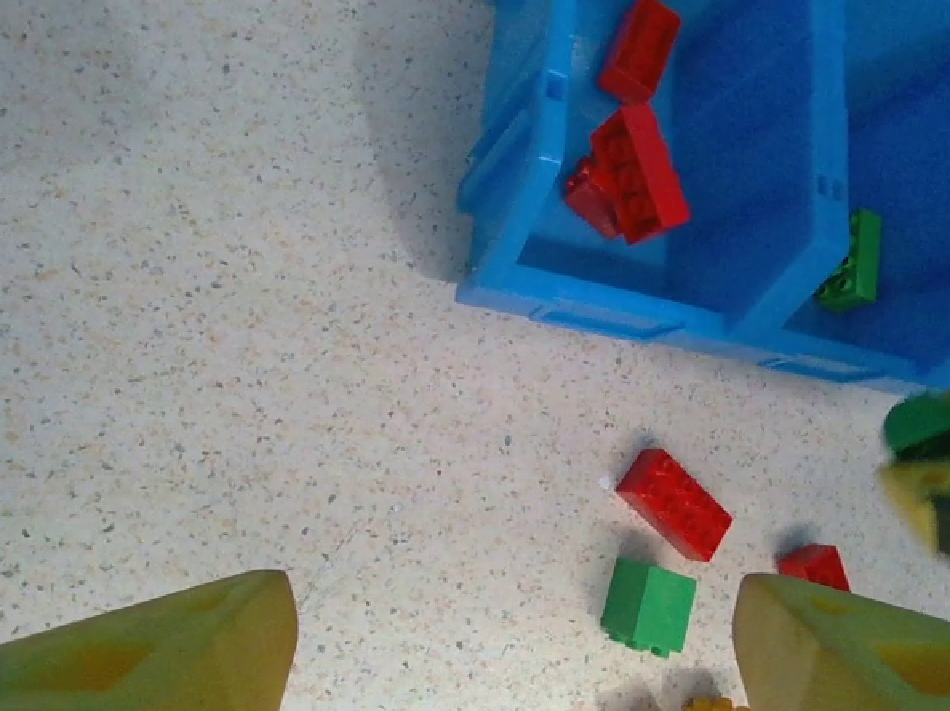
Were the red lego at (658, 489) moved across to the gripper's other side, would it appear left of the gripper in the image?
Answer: yes
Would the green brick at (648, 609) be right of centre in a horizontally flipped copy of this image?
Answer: no
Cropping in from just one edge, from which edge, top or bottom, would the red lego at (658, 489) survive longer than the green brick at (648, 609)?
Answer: bottom
